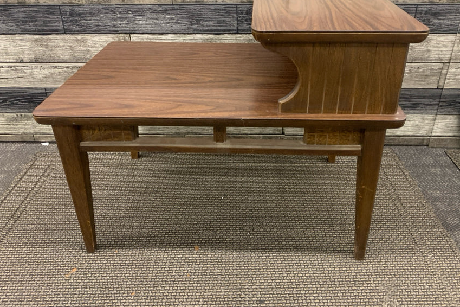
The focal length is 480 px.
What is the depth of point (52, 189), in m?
1.29
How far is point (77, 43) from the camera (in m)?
1.37
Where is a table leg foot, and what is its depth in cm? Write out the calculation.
Pixel: (366, 186)
Edges: (357, 259), (374, 130)
Apparent size = sqrt((374 - 357)**2 + (259 - 130)**2) = 130 px
Actual size ~ 26.2 cm
Depth = focal length * actual size / apparent size = 480 * 26.2 / 130 = 96.7 cm
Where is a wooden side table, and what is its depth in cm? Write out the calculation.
Pixel: (247, 89)
Edges: (38, 122), (426, 35)
Apparent size = sqrt((426 - 38)**2 + (122 - 35)**2) = 398 px
Actual size ~ 76.5 cm
Depth = focal length * actual size / apparent size = 480 * 76.5 / 398 = 92.3 cm
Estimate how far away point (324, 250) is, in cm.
108.6
